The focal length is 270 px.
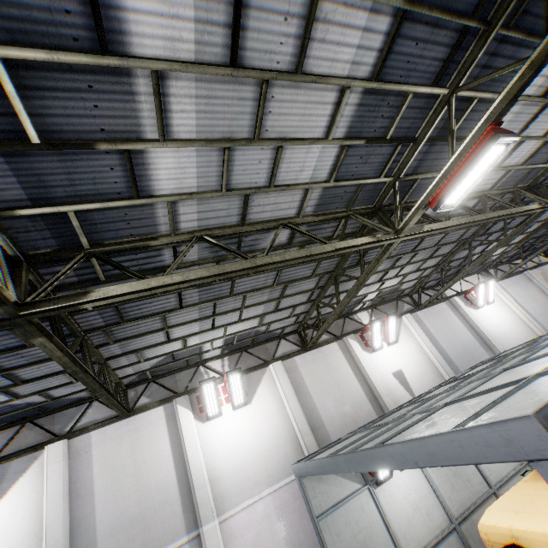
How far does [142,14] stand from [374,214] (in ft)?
20.2

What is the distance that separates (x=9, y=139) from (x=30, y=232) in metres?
1.51

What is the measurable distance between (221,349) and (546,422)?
33.8ft

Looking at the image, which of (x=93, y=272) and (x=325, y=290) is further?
(x=325, y=290)

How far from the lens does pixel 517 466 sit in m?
9.66

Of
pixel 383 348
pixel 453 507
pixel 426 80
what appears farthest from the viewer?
pixel 383 348

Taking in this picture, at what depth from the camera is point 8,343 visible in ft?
19.6

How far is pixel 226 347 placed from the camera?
37.5 feet

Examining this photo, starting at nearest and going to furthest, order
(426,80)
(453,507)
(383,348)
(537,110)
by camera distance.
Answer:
(426,80)
(537,110)
(453,507)
(383,348)

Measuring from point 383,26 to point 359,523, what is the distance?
1131 cm

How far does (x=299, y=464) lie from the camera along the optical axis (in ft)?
25.5

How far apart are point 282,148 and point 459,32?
3.29 metres

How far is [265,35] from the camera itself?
3.39m

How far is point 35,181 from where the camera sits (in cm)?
366

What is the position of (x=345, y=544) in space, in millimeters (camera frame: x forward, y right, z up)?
(7461, 1947, -7356)

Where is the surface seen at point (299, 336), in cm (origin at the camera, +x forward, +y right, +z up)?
(1308, 121, -296)

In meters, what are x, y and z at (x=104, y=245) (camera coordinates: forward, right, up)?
(4.86, -3.00, 0.51)

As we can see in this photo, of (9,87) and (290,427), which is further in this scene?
(290,427)

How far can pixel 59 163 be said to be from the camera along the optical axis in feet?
11.8

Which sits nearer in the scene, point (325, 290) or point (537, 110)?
point (537, 110)

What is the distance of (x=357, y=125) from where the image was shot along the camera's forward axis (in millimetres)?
5039

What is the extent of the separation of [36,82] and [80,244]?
2492 mm

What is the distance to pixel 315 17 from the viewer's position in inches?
136
